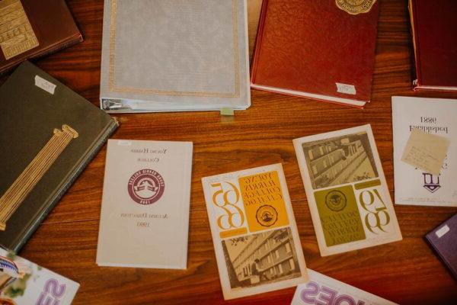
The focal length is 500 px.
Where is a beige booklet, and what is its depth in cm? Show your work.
Position in the image: (254, 231)
Opposite edges: (240, 171), (267, 290)
Size in pixels = √((267 − 240)² + (290 − 171)²) = 122 px
Physical size ≈ 22.4 cm
Depth = focal length × physical size ÷ size in pixels = 500 × 22.4 ÷ 122 = 91.8 cm
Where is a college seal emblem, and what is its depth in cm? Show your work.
Position in the image: (145, 187)
Opposite edges: (129, 193), (163, 180)
Size in pixels = √((163 − 129)² + (193 − 180)²) = 36 px
Physical size ≈ 6.8 cm
Depth = focal length × physical size ÷ size in pixels = 500 × 6.8 ÷ 36 = 94.4 cm
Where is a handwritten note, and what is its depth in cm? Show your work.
Position in the image: (426, 151)
Opposite edges: (407, 142), (444, 158)
Size in pixels = √((444 − 407)² + (158 − 142)²) = 40 px
Physical size ≈ 7.8 cm
Depth = focal length × physical size ÷ size in pixels = 500 × 7.8 ÷ 40 = 97.5 cm
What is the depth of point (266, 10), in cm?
98.8
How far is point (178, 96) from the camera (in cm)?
94.1
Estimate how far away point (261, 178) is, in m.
0.947
